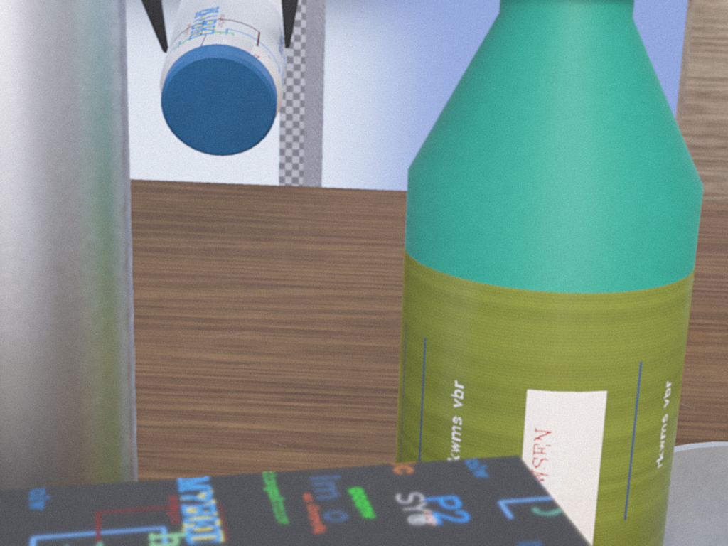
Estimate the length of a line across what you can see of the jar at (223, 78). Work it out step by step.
Real size ≈ 6.9 cm
Edge pixels: (160, 78), (284, 78)
Size in the image = 284 - 160 = 124 px
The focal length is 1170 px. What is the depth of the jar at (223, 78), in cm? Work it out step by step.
Depth = focal length · real size / size in the image = 1170 · 6.9 / 124 = 65.1 cm
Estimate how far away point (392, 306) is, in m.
0.521
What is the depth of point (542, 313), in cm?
21.7
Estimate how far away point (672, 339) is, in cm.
22.9
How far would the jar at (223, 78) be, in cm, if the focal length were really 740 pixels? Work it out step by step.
Depth = focal length · real size / size in the image = 740 · 6.9 / 124 = 41.2 cm
